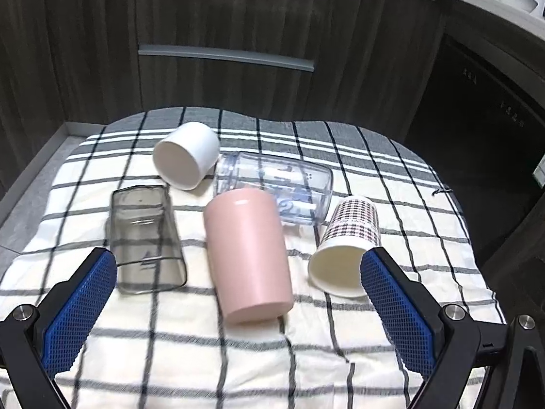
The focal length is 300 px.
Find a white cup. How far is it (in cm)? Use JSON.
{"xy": [186, 154], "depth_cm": 32.7}
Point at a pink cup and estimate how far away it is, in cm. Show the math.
Location: (246, 239)
Opposite edges: (209, 261), (286, 249)
Apparent size = sqrt((286 - 209)**2 + (261 - 249)**2) = 78 px
Physical size ~ 6.7 cm
Distance from the camera = focal length * physical size / apparent size = 300 * 6.7 / 78 = 25.8 cm
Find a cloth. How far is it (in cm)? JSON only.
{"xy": [165, 384], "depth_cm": 18.8}
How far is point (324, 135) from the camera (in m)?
0.483
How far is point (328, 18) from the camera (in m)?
0.808
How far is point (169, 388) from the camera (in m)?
0.185
